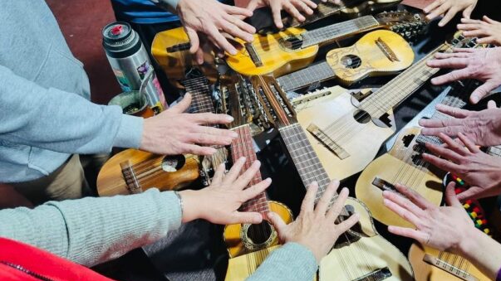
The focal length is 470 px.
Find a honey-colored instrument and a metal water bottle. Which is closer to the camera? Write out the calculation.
Honey-colored instrument: pixel (254, 235), depth: about 85.9 cm
Metal water bottle: pixel (131, 63), depth: about 104.9 cm
Comparison: 85.9 < 104.9
Answer: honey-colored instrument
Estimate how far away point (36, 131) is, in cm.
77.4
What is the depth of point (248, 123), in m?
0.968
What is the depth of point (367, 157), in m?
0.940
